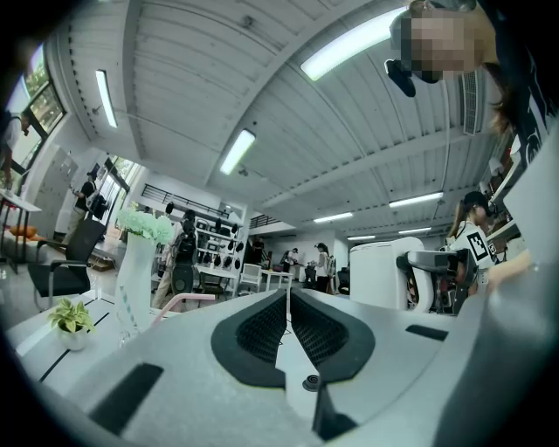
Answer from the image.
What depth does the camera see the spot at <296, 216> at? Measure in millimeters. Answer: 4813
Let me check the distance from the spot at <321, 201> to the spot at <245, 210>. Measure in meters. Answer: 2.191
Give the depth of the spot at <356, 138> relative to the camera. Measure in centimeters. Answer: 163.0
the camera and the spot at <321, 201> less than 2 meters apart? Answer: no
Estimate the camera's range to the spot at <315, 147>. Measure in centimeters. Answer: 198.6
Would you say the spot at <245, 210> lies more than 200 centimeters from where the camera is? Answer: yes
